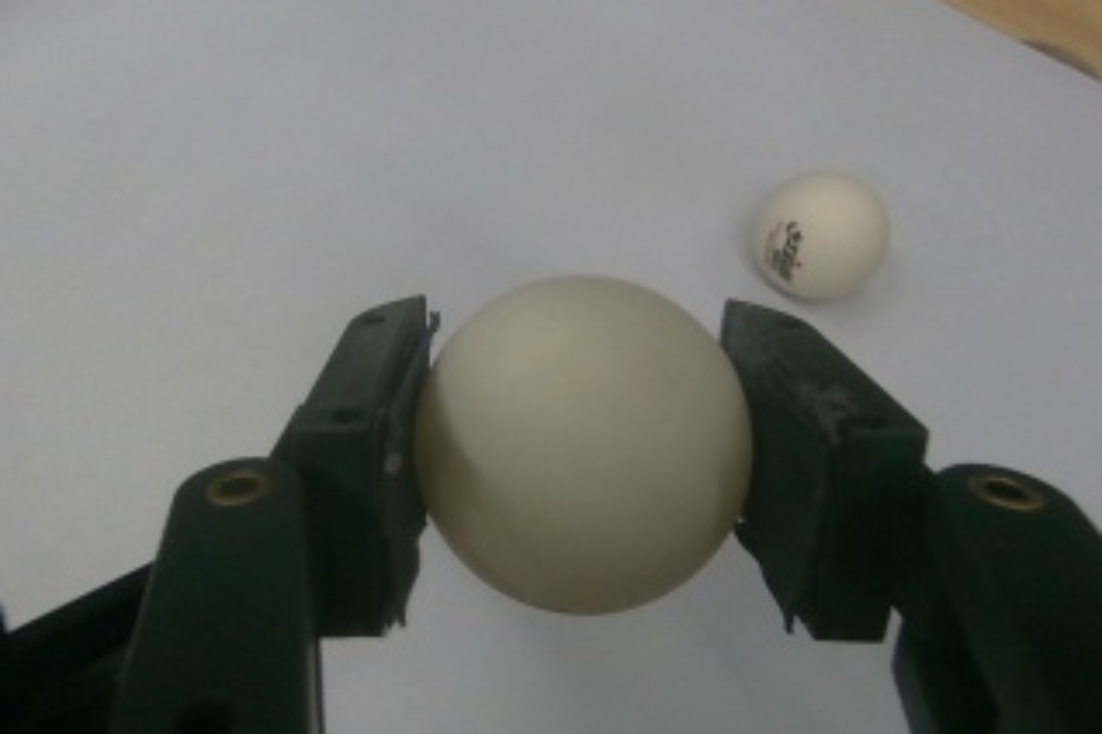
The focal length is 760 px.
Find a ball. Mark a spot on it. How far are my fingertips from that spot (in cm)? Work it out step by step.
Where the fingertips would meet: pixel (557, 365), depth: about 11.2 cm
Ball: pixel (823, 226), depth: about 22.1 cm
Forward = object depth - fingertip depth = 22.1 - 11.2 = 10.9 cm
Right of the fingertips: about 8.7 cm
Down from the fingertips: about -3.4 cm
Distance = sqrt(forward^2 + right^2 + down^2) = sqrt(10.9^2 + 8.7^2 + (-3.4)^2) = 14.4 cm
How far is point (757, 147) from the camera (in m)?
0.282
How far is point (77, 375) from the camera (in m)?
0.240
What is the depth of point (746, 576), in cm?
20.8
